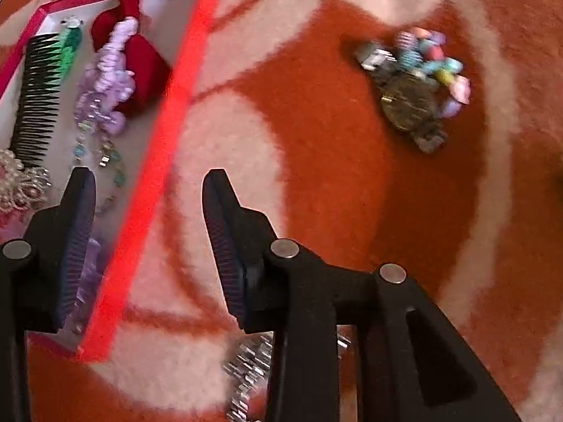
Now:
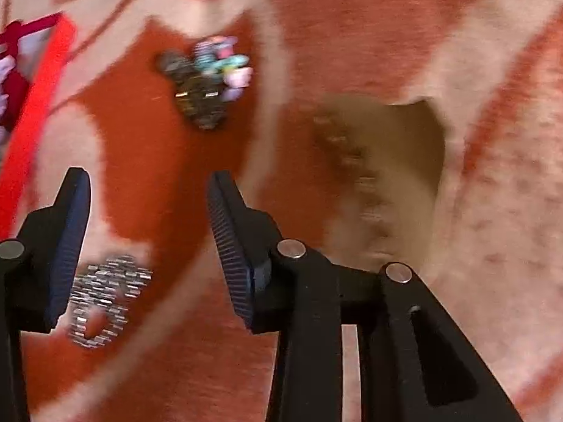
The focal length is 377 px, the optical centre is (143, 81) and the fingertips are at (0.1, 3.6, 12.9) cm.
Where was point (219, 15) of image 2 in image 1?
[415, 1]
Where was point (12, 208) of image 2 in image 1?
[145, 232]
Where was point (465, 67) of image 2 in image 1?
out of view
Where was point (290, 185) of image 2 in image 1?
[531, 242]
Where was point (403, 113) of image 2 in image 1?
out of view
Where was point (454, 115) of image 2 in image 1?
out of view
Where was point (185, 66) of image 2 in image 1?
[391, 62]
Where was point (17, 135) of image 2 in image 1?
[156, 130]
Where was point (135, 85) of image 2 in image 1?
[320, 78]
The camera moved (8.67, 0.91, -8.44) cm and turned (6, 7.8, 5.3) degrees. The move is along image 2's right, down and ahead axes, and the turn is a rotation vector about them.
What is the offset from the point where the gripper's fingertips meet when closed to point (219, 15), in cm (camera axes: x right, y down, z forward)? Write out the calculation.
In image 1: (415, 1)
Lens distortion: too large to triangulate
Depth by eye ≈ 32.2 cm
Right of the camera ≈ 6.7 cm
Down from the camera ≈ -5.8 cm
From the fingertips = (right, down, depth) − fingertips = (6.7, -5.8, 32.2) − (0.1, 3.6, 12.9) = (6.6, -9.4, 19.3) cm
Would closing now pinch that exact spot? no
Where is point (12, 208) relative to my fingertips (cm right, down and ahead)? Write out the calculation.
In image 1: (145, 232)
Lens distortion: too large to triangulate
Depth by eye ≈ 27.8 cm
Right of the camera ≈ -10.5 cm
Down from the camera ≈ 10.2 cm
From the fingertips = (right, down, depth) − fingertips = (-10.5, 10.2, 27.8) − (0.1, 3.6, 12.9) = (-10.6, 6.6, 14.9) cm
Would closing now pinch that exact spot? no
